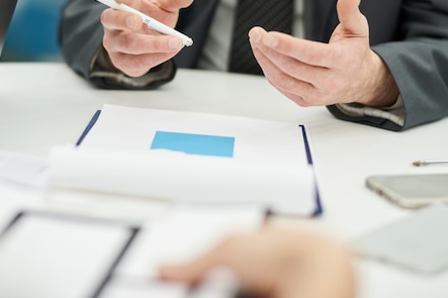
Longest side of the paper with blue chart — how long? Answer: 0.258 m
